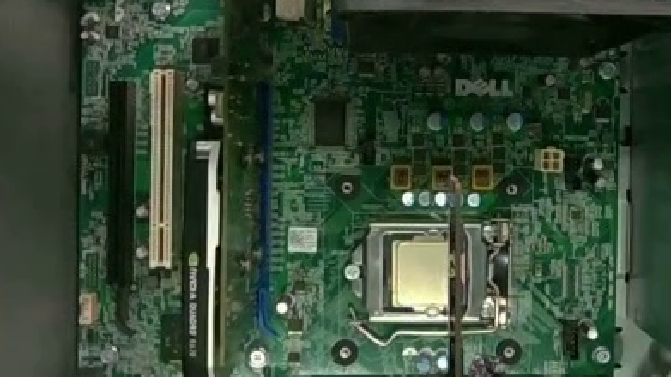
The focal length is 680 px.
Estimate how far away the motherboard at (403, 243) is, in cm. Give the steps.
Physical size ≈ 24.3 cm
Edge pixels: (80, 239), (615, 247)
Apparent size = √((615 − 80)² + (247 − 239)²) = 535 px
Depth = focal length × physical size ÷ apparent size = 680 × 24.3 ÷ 535 = 30.9 cm
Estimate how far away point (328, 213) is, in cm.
30.8
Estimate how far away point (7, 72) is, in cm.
25.0
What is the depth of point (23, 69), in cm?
26.1
